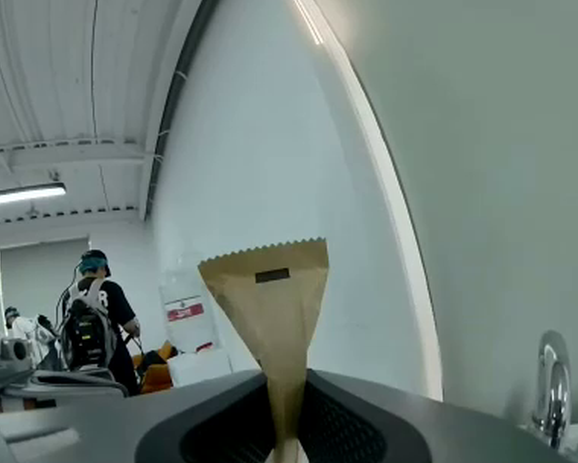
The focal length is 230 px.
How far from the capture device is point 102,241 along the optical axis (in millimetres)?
3412

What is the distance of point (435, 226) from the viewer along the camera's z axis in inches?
18.04

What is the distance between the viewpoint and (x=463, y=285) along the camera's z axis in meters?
0.407

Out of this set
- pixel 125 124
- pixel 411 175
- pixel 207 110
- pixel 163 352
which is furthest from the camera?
pixel 163 352

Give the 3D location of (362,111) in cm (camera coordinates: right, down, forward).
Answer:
(19.5, -32.4, 57.5)

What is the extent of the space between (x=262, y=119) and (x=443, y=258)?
64.9 cm

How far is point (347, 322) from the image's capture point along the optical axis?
0.467 metres

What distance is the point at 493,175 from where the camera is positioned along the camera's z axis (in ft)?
1.182

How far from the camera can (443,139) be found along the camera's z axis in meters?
0.437

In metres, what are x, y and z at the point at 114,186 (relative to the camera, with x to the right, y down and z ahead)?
(-2.545, -0.714, 2.924)

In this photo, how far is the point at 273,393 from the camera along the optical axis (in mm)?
83

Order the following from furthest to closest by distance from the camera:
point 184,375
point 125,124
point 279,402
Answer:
point 125,124 → point 184,375 → point 279,402

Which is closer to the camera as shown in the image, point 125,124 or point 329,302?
point 329,302

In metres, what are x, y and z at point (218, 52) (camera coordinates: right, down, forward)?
(-0.362, -0.932, 1.025)

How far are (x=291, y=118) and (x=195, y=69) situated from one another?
125.7 cm

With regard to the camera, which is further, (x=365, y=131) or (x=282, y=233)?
(x=282, y=233)

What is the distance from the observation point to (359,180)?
46.4 cm

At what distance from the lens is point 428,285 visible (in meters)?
0.471

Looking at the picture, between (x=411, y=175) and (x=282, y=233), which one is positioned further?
(x=282, y=233)

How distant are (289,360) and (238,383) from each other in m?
0.024

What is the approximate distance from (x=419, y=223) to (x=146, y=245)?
172.80 inches

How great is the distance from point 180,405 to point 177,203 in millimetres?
1921

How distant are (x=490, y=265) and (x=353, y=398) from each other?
0.479 m
